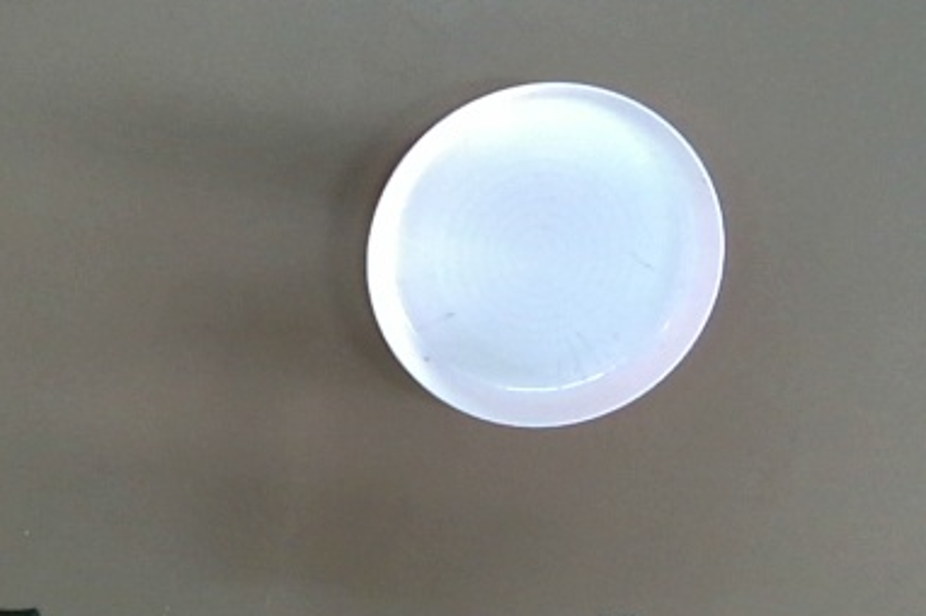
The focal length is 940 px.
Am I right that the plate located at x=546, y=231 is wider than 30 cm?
no
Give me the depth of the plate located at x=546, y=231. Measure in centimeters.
49.3 cm
